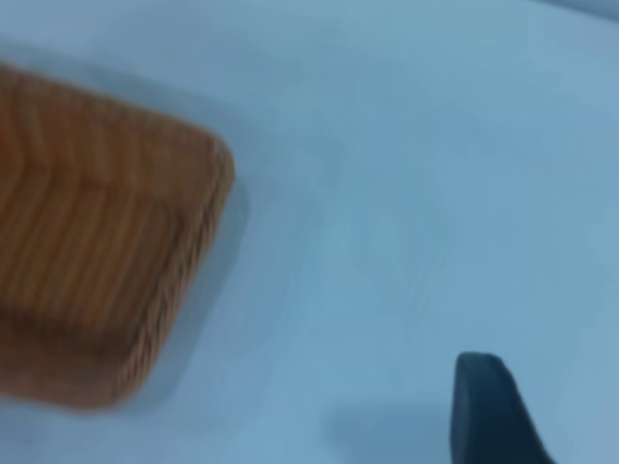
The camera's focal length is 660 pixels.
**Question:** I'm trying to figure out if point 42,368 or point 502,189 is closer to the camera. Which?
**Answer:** Point 42,368

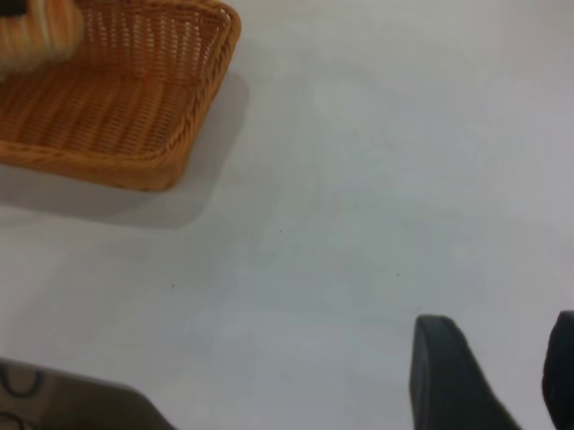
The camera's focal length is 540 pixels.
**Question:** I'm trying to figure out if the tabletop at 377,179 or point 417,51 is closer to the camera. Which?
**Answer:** The tabletop at 377,179

